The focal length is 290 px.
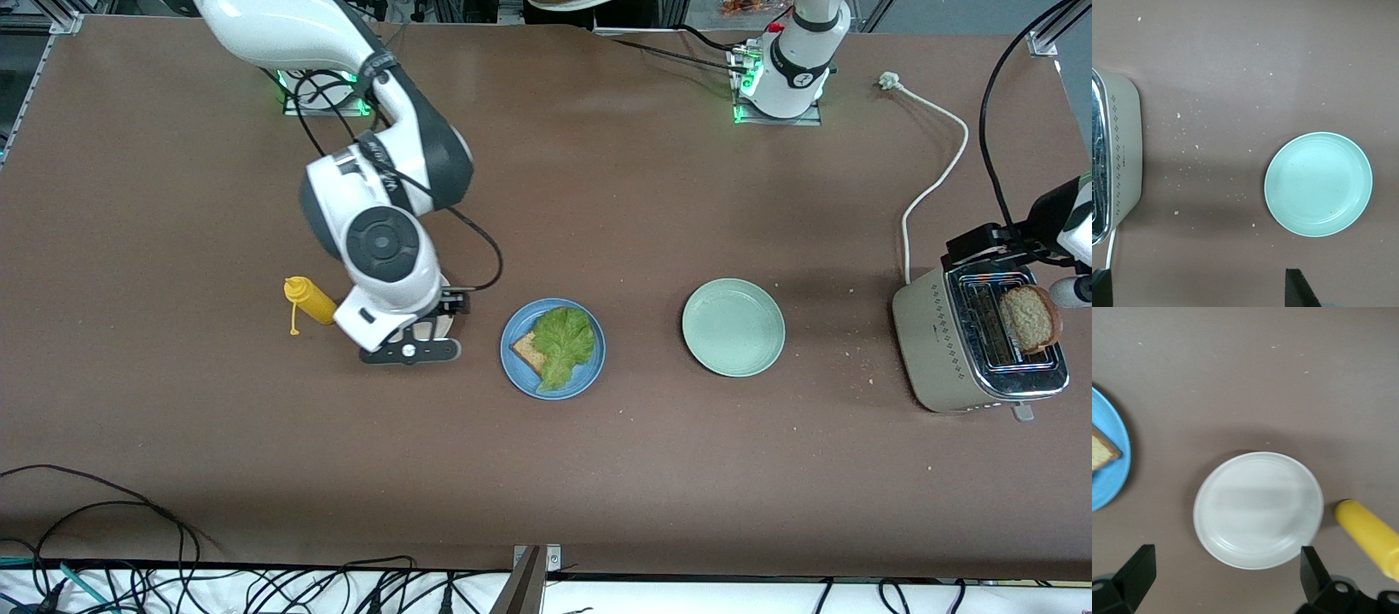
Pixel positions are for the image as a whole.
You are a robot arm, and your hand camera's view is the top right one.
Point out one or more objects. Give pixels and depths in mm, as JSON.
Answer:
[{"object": "toaster", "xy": [1121, 168], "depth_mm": 401}]

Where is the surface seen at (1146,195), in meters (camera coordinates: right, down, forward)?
(-0.190, 0.081, 0.544)

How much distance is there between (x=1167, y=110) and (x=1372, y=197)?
42.0cm

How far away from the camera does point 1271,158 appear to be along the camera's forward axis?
555 mm

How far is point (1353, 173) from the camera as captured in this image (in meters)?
0.56

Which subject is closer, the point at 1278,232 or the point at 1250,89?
the point at 1250,89

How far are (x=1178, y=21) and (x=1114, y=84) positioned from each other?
0.19 metres

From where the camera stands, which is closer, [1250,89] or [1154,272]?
[1250,89]

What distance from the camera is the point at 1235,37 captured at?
0.52 metres

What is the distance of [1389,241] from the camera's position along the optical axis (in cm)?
60.0

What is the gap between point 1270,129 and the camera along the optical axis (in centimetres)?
54.6

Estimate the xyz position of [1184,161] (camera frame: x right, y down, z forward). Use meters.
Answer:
(-0.115, 0.014, 0.541)

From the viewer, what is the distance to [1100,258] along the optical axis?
0.55 m

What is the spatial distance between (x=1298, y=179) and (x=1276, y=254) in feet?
0.53

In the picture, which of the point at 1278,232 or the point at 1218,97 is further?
the point at 1278,232

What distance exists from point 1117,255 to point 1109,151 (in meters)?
0.30

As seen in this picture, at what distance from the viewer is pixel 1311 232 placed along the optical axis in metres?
0.57

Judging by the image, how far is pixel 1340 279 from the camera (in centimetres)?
60.4
